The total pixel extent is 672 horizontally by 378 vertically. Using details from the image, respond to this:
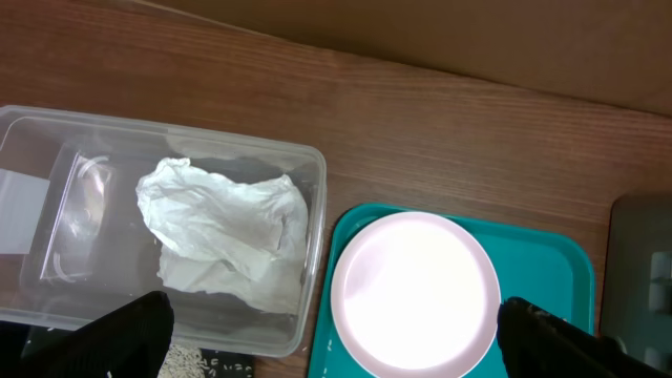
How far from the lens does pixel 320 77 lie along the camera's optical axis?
44.5cm

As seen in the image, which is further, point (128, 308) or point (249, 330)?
point (249, 330)

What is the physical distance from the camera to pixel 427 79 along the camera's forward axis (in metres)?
0.45

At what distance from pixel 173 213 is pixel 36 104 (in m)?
0.27

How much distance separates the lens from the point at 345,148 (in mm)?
428

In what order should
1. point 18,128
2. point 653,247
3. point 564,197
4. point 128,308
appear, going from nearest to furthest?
point 128,308 < point 18,128 < point 653,247 < point 564,197

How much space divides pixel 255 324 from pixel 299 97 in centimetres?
28.0

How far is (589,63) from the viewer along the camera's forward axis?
1.224 ft

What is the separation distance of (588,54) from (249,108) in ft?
1.28

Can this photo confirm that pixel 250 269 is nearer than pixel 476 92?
Yes

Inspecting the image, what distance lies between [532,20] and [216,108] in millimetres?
366

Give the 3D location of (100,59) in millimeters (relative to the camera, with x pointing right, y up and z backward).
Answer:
(-311, 172, -444)

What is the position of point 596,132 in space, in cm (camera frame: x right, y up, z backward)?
(34.0, 7.5, -44.1)

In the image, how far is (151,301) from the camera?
8.5 centimetres

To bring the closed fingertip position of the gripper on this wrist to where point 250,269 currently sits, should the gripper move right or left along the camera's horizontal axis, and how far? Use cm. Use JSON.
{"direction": "left", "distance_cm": 8.4}

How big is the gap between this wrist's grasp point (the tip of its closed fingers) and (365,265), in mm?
307

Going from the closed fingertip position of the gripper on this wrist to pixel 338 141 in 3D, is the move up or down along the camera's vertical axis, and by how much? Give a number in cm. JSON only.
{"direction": "up", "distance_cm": 9.5}

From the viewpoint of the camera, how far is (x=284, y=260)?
382mm

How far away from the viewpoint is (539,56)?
37.9cm

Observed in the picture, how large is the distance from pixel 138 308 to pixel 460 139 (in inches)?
16.50

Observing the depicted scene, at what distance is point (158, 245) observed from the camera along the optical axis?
1.290 ft

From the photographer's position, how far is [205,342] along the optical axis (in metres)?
0.29

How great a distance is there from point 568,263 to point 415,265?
0.18 meters

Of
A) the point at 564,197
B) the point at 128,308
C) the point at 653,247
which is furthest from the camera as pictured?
the point at 564,197

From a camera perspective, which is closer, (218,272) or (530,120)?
(218,272)

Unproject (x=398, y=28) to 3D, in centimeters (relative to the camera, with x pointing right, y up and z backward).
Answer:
(7.0, 18.4, -38.7)

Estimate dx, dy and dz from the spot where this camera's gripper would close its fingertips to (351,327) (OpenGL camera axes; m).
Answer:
(0.017, -0.120, -0.287)
